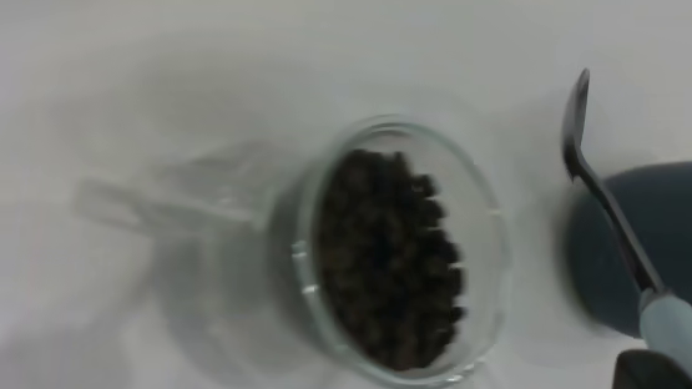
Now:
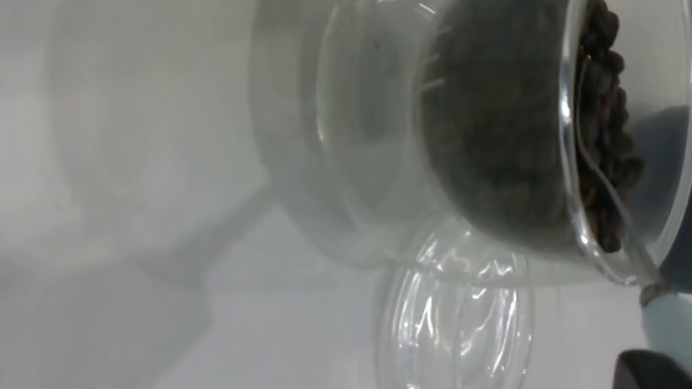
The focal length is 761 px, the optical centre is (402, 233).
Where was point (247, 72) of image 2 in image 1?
[144, 299]
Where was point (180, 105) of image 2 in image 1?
[91, 341]
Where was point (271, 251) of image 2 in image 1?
out of view
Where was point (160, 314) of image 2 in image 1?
out of view
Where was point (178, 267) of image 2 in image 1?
out of view
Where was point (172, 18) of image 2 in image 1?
[73, 285]
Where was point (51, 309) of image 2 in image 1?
out of view
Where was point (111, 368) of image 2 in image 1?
out of view
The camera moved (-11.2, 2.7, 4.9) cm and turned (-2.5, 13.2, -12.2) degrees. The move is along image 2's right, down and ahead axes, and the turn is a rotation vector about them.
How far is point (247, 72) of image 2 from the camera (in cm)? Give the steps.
Match in image 1: (144, 299)
Lens distortion: small
Without the rotation = (144, 299) rotated by (2.5, -13.2, 12.2) degrees = (-76, 189)
Parallax in x = -76 − 247 = -323 px
Pixels from centre = -76 − 402 = -478 px
Depth = (focal length × move right − pixels from centre × move ahead) / parallax = (761 × (-11.2) − (-478) × 4.9) / (-323) = (-8523.2 − (-2342.2)) / (-323) = -6181 / (-323) = 19.1 cm
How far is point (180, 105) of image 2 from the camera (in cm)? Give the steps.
Match in image 1: (91, 341)
Lens distortion: small
Without the rotation = (91, 341) rotated by (2.5, -13.2, 12.2) degrees = (-152, 222)
Parallax in x = -152 − 180 = -332 px
Pixels from centre = -152 − 402 = -554 px
Depth = (focal length × move right − pixels from centre × move ahead) / parallax = (761 × (-11.2) − (-554) × 4.9) / (-332) = (-8523.2 − (-2714.6)) / (-332) = -5808.6 / (-332) = 17.5 cm
